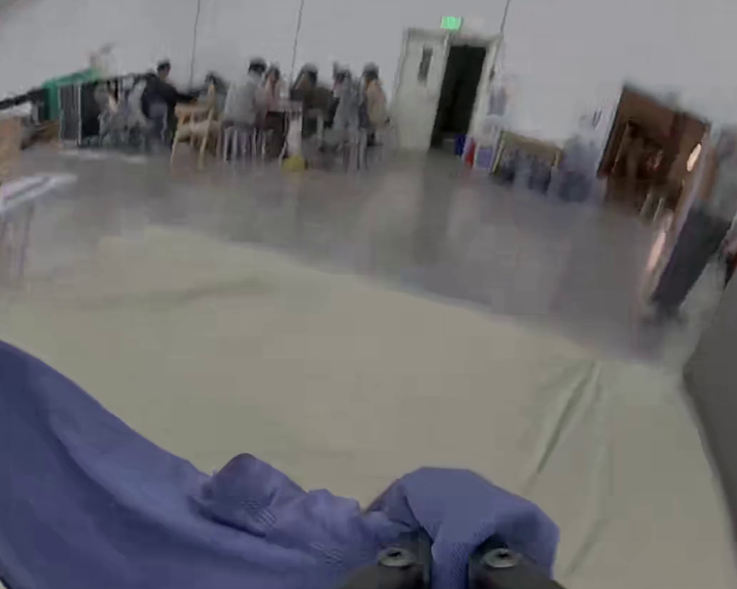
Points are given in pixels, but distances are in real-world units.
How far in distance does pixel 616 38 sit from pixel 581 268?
4363 mm

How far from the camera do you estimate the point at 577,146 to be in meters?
5.401

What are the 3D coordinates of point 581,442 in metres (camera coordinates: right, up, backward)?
(0.439, -0.303, -0.719)

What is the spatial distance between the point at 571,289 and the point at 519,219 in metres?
1.746

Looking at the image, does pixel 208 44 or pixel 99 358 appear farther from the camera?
pixel 208 44

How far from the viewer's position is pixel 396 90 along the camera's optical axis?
6324 mm

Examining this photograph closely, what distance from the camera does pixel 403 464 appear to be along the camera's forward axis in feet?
2.152

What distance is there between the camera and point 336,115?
436.2 cm

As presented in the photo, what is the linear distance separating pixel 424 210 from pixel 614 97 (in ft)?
13.071

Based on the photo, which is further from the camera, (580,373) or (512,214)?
(512,214)

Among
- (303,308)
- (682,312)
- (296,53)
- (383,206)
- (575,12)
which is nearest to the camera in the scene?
(303,308)

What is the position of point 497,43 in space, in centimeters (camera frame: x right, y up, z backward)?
(178.0, 399.3, -542.4)

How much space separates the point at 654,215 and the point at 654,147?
1233mm

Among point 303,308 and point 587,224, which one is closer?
point 303,308

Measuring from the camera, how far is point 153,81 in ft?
15.930

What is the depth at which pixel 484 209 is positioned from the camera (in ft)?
14.640

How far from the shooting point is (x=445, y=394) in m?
0.830

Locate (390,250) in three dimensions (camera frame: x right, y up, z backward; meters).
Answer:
(0.155, 0.313, -2.907)

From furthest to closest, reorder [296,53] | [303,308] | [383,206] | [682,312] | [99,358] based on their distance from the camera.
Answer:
[296,53], [383,206], [682,312], [303,308], [99,358]

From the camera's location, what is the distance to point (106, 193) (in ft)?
12.855

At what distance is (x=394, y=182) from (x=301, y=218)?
1.937m

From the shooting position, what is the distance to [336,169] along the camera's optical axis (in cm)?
479.1

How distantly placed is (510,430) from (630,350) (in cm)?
190.5
